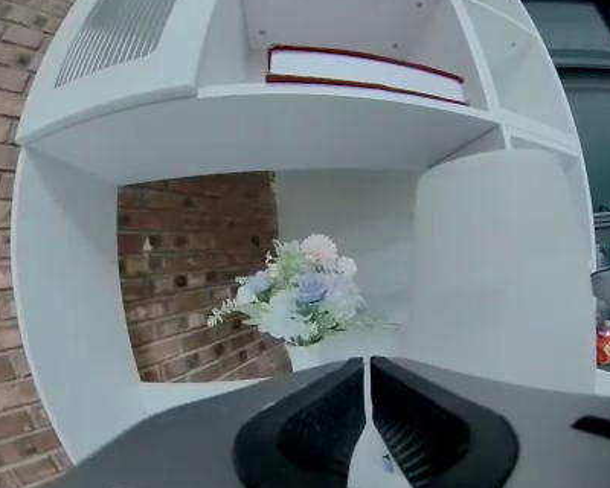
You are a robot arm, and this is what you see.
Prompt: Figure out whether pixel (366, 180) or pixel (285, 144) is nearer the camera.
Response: pixel (285, 144)

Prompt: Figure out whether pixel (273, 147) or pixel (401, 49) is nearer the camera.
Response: pixel (273, 147)

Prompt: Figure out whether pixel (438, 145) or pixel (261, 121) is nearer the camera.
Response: pixel (261, 121)

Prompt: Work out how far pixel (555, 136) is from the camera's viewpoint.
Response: roughly 237 mm

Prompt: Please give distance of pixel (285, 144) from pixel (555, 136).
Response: roughly 490 mm

